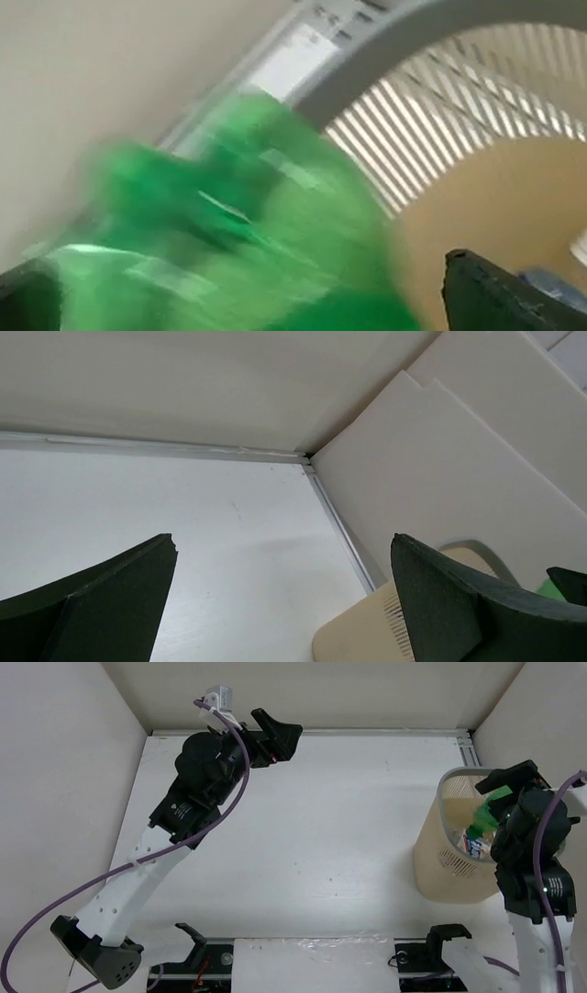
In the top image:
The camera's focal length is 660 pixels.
Query: Advance the TCP 4 inches along its approach direction: would it remain short of the bin at x=522, y=178?
Result: Yep.
Query: What's the lateral misalignment of the bin at x=522, y=178 relative to the jaws, in inches?
Result: 5.3 inches right.
